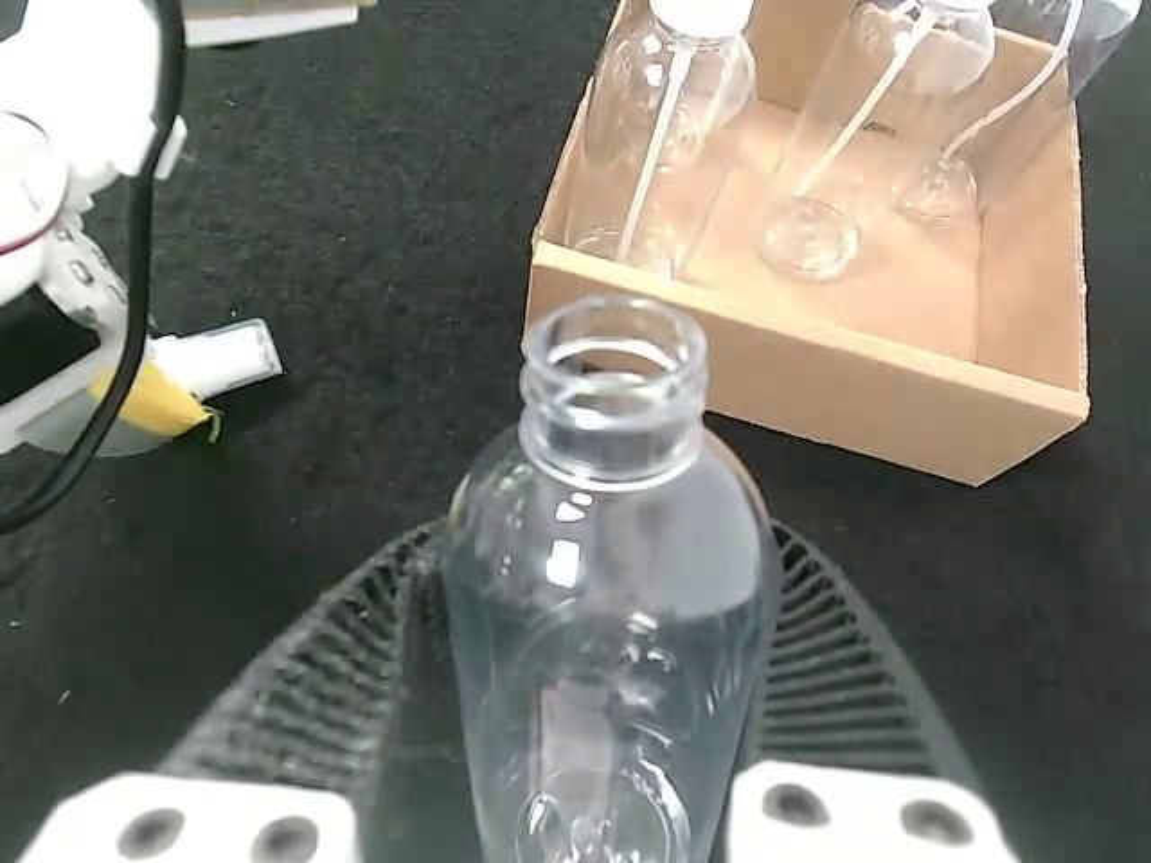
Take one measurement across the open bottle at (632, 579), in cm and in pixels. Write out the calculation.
Actual size: about 4.4 cm
Opposite edges: (443, 579), (768, 579)
Size in the image = 768 - 443 = 325 px
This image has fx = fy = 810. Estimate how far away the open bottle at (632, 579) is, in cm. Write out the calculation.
Depth = focal length * actual size / size in the image = 810 * 4.4 / 325 = 11.0 cm
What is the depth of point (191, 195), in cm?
27.7
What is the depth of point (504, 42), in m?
0.332
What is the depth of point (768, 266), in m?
0.296
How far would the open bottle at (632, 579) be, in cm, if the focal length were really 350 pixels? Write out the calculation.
Depth = focal length * actual size / size in the image = 350 * 4.4 / 325 = 4.7 cm
